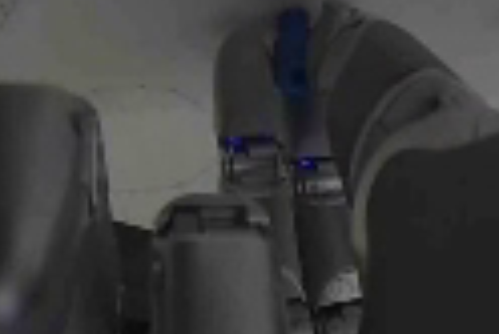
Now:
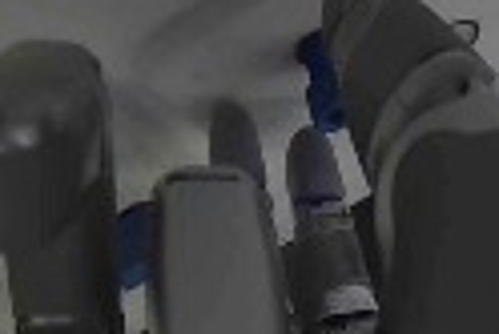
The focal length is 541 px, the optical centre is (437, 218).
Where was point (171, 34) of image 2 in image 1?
out of view
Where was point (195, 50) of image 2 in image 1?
out of view
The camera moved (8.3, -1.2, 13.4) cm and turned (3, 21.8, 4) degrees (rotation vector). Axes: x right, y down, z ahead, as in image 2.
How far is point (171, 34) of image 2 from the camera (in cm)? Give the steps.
Same point in image 1: out of view, so can't triangulate
Depth by eye ≈ 12.1 cm
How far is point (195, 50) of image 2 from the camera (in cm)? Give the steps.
Same point in image 1: out of view, so can't triangulate
Depth by eye ≈ 12.5 cm
